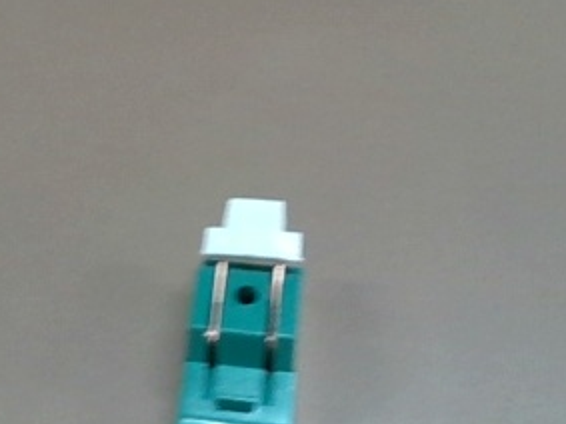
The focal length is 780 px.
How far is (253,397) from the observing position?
28.2 cm

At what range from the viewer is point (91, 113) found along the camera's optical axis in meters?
0.405

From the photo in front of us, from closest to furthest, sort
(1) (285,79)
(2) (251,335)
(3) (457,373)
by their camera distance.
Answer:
(2) (251,335) → (3) (457,373) → (1) (285,79)

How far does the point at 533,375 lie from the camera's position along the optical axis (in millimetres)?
333

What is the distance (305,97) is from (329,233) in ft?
0.283

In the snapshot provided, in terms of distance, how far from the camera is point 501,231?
0.374 metres

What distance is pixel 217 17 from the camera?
45.1cm

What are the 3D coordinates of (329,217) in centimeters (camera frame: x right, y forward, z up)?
(2.1, 37.5, -0.2)

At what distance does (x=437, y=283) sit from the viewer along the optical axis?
35.6 centimetres

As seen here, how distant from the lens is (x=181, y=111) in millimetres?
408

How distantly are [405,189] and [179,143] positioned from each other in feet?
0.377

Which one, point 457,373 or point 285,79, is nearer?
point 457,373

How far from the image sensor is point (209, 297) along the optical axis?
0.965ft

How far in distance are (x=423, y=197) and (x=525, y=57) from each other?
0.381 ft

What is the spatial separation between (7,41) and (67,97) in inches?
2.37

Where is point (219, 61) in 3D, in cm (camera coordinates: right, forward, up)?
(-3.6, 43.1, 8.4)

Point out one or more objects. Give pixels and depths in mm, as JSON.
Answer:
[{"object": "load switch", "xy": [241, 403], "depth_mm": 280}]

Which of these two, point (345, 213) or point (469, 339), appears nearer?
point (469, 339)
